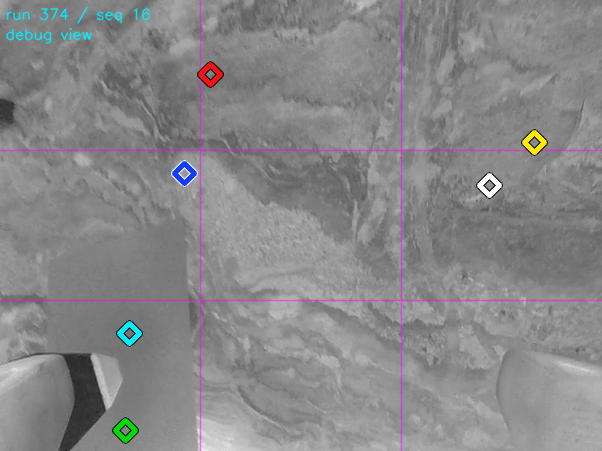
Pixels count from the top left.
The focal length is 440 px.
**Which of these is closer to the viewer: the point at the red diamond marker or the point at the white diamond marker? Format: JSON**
{"estimate": "point at the white diamond marker"}

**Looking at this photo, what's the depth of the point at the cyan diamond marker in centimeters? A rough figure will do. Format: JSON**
{"estimate_cm": 34}

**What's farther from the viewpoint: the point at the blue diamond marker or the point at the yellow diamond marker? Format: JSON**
{"estimate": "point at the blue diamond marker"}

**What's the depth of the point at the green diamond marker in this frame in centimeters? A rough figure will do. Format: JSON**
{"estimate_cm": 33}

